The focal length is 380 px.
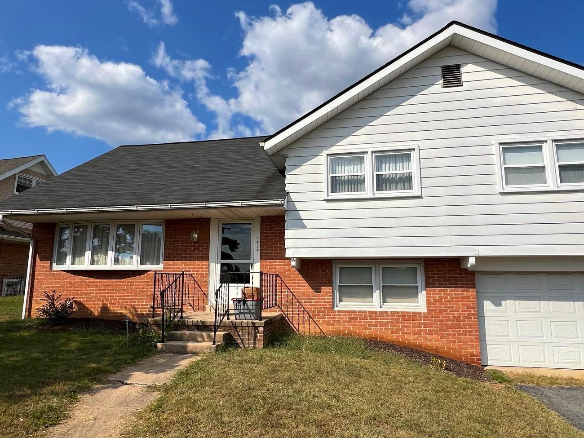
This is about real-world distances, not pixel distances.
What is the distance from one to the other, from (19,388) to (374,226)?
7328 millimetres

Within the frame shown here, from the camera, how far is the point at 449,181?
8909 millimetres

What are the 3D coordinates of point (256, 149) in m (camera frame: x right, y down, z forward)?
(-1.30, -2.48, 13.73)

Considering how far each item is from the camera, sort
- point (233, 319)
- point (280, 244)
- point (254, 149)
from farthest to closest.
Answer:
point (254, 149) → point (280, 244) → point (233, 319)

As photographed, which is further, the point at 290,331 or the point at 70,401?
the point at 290,331

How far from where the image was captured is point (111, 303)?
10.7 m

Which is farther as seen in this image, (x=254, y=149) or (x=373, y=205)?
(x=254, y=149)

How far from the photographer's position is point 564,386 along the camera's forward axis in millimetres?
7469

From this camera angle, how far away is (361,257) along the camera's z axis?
9105mm

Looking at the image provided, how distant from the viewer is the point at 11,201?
436 inches

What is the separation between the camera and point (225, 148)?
14.0 metres

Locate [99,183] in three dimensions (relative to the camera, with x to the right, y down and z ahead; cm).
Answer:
(-602, -112, 1178)

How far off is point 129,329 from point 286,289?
4301 millimetres

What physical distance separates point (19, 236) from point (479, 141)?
21.4 metres

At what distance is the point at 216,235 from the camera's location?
415 inches

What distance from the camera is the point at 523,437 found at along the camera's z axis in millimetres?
4707

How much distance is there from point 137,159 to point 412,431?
12.6 m

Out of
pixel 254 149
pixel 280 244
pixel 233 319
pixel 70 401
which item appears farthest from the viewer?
pixel 254 149

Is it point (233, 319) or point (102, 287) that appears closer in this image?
point (233, 319)

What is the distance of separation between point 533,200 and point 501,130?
1.76m

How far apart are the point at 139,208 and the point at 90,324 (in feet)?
11.6

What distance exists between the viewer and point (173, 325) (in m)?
8.47

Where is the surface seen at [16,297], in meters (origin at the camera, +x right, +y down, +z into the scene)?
(-12.30, 3.52, 16.63)
